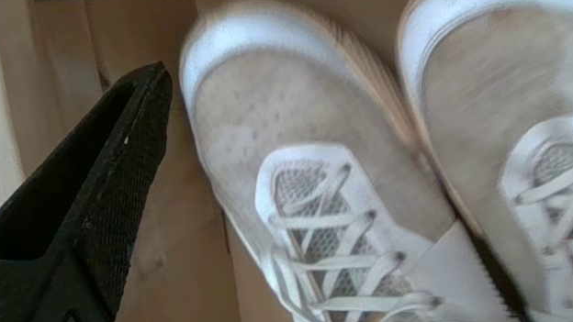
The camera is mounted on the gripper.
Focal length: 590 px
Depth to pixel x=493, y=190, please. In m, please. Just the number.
0.216

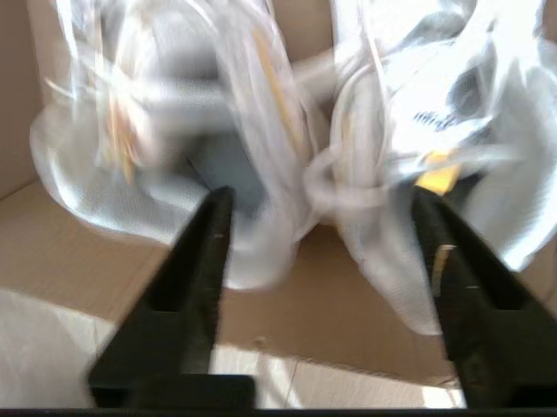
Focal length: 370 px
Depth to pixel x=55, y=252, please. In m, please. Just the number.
0.218

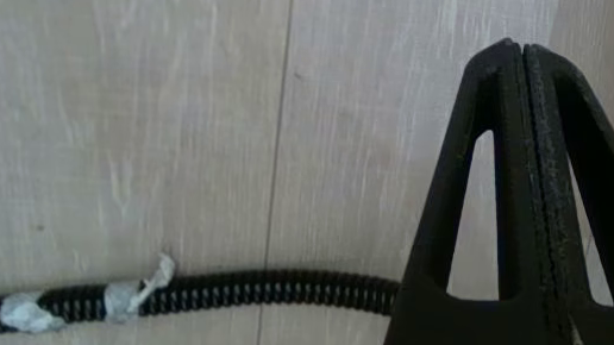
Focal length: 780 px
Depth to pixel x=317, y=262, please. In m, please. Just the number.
0.491

